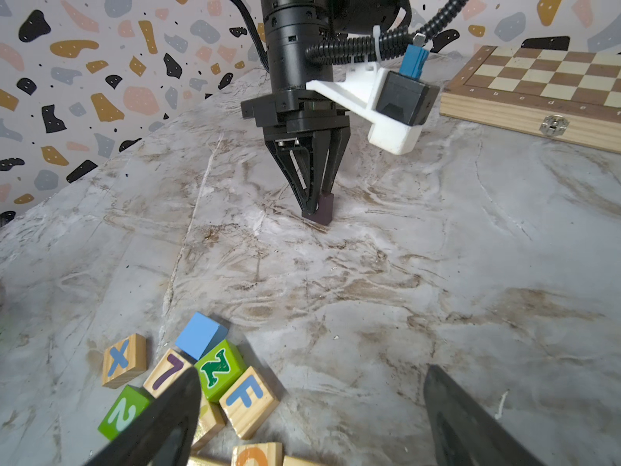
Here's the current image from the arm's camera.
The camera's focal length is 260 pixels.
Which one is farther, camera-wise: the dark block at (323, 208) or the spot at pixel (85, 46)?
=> The spot at pixel (85, 46), I'd say.
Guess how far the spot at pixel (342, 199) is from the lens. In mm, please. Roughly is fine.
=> Depth: 292 mm.
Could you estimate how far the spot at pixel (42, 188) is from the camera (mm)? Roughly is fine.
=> It's roughly 494 mm from the lens.
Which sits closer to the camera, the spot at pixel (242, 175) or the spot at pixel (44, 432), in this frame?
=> Going with the spot at pixel (44, 432).
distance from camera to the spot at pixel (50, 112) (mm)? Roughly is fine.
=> That's 459 mm.
